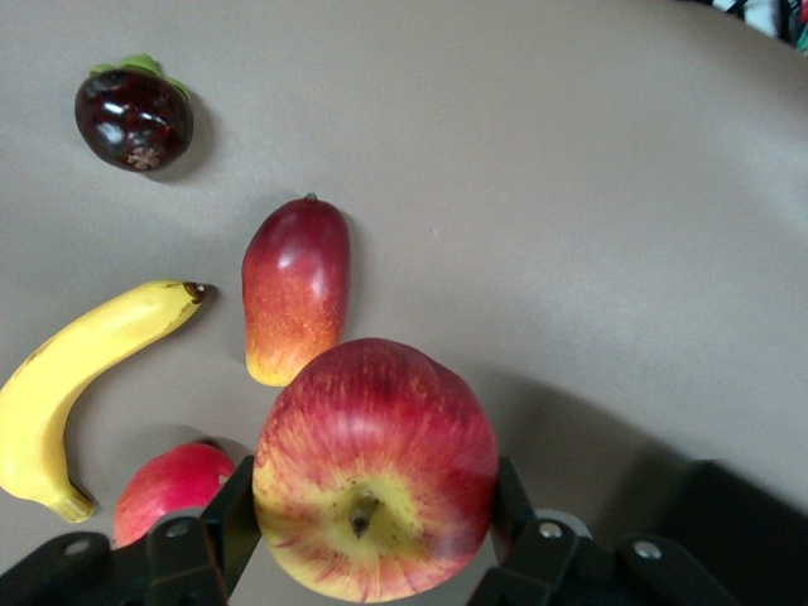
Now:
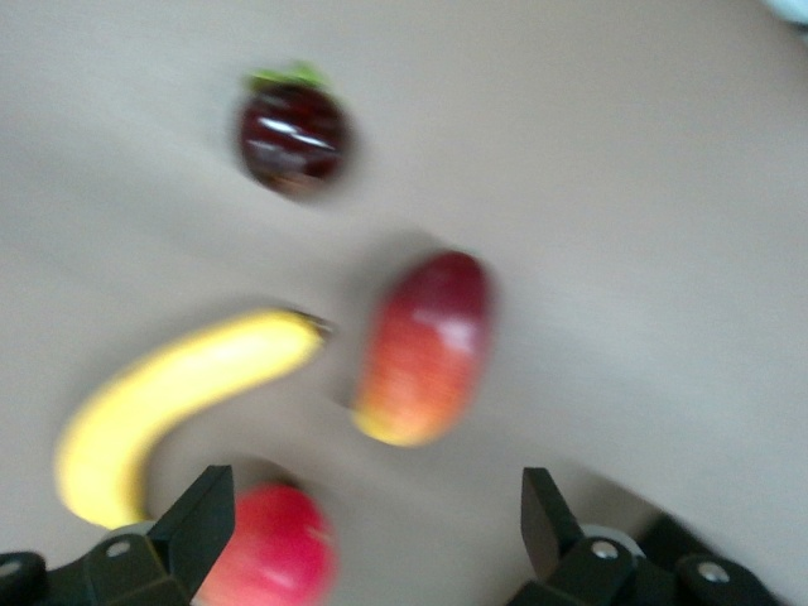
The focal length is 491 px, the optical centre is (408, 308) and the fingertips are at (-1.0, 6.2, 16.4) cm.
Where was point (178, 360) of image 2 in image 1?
[70, 334]
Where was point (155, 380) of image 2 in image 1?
[51, 355]
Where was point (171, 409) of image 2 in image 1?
[69, 380]
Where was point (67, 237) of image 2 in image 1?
out of view
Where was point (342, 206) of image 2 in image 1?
[207, 179]
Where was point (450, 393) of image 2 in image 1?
[315, 328]
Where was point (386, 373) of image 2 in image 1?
[255, 318]
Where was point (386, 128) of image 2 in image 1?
[235, 102]
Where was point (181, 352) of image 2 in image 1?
[73, 327]
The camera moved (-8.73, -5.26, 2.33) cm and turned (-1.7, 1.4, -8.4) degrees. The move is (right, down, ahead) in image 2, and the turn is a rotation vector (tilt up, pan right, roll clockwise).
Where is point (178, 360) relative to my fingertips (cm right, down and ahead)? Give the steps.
In image 1: (70, 334)
Lens distortion: small
Corrected for the turn = (70, 334) rotated by (1.7, -1.4, 8.4) degrees = (53, 268)
Parallax in x = 53 − 178 = -125 px
Pixels from centre = 53 − 408 = -355 px
Depth = (focal length × move right − pixels from centre × move ahead) ÷ parallax = (491 × (-8.73) − (-355) × 2.33) ÷ (-125) = (-4286.43 − (-827.15)) ÷ (-125) = -3459.28 ÷ (-125) = 27.7 cm
Right of the camera = (x − centre x) × depth ÷ focal length = (178 − 408) × 27.7 ÷ 491 = -13.0 cm
Down from the camera = (y − centre y) × depth ÷ focal length = (360 − 308) × 27.7 ÷ 491 = 2.9 cm
Offset = (right, down, depth) − fingertips = (-13.0, 2.9, 27.7) − (-1.0, 6.2, 16.4) = (-12.0, -3.3, 11.3) cm
Between the fingers? no
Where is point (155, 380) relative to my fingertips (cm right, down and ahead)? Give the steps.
In image 1: (51, 355)
Lens distortion: small
Corrected for the turn = (51, 355) rotated by (1.7, -1.4, 8.4) degrees = (31, 287)
Parallax in x = 31 − 155 = -124 px
Pixels from centre = 31 − 408 = -377 px
Depth = (focal length × move right − pixels from centre × move ahead) ÷ parallax = (491 × (-8.73) − (-377) × 2.33) ÷ (-124) = (-4286.43 − (-878.41)) ÷ (-124) = -3408.02 ÷ (-124) = 27.5 cm
Right of the camera = (x − centre x) × depth ÷ focal length = (155 − 408) × 27.5 ÷ 491 = -14.2 cm
Down from the camera = (y − centre y) × depth ÷ focal length = (380 − 308) × 27.5 ÷ 491 = 4.0 cm
Offset = (right, down, depth) − fingertips = (-14.2, 4.0, 27.5) − (-1.0, 6.2, 16.4) = (-13.2, -2.2, 11.1) cm
Between the fingers? no
